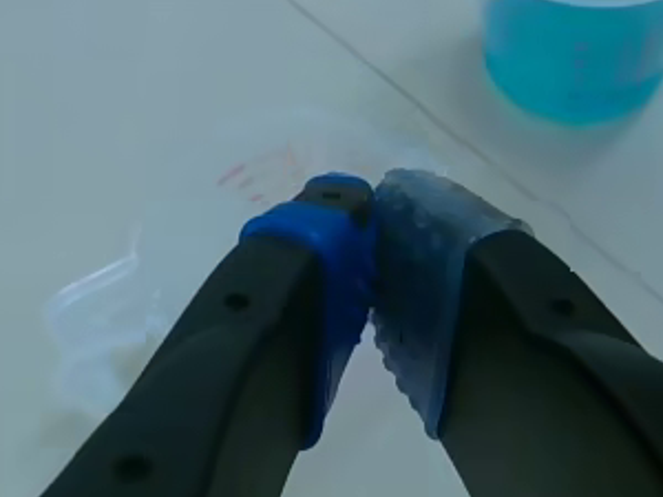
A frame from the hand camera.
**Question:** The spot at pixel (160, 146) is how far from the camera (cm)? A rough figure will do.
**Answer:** The spot at pixel (160, 146) sits about 39 centimetres away.

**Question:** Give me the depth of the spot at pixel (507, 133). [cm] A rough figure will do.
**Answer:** Approximately 37 centimetres.

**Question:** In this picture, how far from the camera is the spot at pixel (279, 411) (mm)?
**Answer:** It's 99 millimetres away.

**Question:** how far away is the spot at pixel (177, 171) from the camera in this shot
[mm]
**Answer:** The camera is 387 millimetres from the spot at pixel (177, 171).

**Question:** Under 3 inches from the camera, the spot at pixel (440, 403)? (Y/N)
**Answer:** N.

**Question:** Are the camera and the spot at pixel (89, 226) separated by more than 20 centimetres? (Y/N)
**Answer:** Y.

